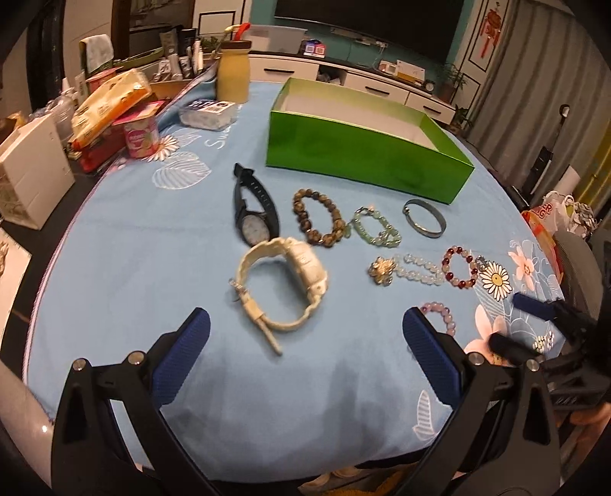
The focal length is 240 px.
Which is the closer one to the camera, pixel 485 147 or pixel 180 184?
pixel 180 184

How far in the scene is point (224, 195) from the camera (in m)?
0.230

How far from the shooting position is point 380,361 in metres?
0.153

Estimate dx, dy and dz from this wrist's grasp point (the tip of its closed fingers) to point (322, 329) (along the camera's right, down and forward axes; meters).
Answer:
(0.013, 0.029, 0.032)

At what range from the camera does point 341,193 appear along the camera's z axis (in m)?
0.265

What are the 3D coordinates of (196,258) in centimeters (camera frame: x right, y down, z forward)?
(-9.0, 1.4, 18.0)

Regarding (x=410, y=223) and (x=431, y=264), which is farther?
(x=410, y=223)

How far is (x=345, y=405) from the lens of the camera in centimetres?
12.9

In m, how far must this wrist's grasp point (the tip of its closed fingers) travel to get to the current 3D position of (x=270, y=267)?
0.066

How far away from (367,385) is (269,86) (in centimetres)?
62.8

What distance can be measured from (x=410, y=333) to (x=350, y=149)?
21.3cm

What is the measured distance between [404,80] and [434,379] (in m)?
2.382

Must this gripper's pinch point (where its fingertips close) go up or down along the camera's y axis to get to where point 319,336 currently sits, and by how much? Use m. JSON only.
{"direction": "down", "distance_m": 0.033}

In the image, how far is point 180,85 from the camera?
0.328 m

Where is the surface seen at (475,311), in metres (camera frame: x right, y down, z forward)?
(0.180, 0.074, 0.193)

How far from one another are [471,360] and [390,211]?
0.723ft

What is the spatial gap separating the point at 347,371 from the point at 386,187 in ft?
0.758

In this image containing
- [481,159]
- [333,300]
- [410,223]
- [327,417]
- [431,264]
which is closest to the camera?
[327,417]

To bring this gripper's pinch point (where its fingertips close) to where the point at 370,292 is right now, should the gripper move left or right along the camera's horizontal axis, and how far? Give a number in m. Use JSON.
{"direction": "right", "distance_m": 0.055}

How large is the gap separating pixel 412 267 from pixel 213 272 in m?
0.184

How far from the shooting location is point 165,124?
0.299 meters

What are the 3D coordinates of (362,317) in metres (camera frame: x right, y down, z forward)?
(0.045, 0.059, 0.174)

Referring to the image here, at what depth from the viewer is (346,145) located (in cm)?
24.7

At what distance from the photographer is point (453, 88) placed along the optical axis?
5.567 ft

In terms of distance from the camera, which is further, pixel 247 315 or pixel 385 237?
pixel 385 237

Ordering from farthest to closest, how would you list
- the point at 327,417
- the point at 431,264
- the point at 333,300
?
1. the point at 431,264
2. the point at 333,300
3. the point at 327,417

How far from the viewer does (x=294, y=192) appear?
0.825ft
